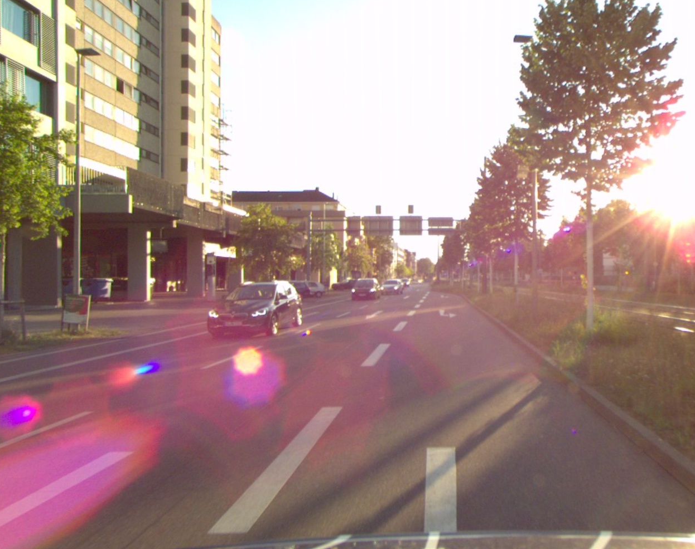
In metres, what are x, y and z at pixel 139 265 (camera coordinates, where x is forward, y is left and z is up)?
(34.18, 12.30, 0.53)

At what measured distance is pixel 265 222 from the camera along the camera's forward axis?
3485 cm

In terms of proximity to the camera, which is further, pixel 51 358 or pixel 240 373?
pixel 51 358

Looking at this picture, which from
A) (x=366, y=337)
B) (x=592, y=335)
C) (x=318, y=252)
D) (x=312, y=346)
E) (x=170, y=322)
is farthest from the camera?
(x=318, y=252)

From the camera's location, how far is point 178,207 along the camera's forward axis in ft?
98.5

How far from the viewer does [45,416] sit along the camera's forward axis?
753cm

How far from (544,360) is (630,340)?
2.02 meters

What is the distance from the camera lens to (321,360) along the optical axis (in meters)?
10.9

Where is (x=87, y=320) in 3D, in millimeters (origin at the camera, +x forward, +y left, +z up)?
(16910, 7550, -1392)

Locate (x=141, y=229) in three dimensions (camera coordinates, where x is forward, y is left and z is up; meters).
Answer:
(34.20, 12.18, 2.76)

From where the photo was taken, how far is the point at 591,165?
950cm

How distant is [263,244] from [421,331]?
769 inches

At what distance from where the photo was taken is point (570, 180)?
1000cm

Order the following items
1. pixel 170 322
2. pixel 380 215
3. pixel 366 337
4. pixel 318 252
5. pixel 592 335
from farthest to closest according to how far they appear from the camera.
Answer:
pixel 318 252 → pixel 380 215 → pixel 170 322 → pixel 366 337 → pixel 592 335

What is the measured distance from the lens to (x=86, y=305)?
16.9m

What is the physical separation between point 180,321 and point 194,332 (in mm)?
4355

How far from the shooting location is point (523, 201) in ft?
64.5

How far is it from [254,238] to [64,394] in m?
25.6

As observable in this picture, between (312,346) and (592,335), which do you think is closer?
(592,335)

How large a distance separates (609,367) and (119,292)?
31.6 meters

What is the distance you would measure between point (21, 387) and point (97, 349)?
528cm

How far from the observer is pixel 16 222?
49.9 feet

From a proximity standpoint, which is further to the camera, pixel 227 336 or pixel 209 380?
pixel 227 336
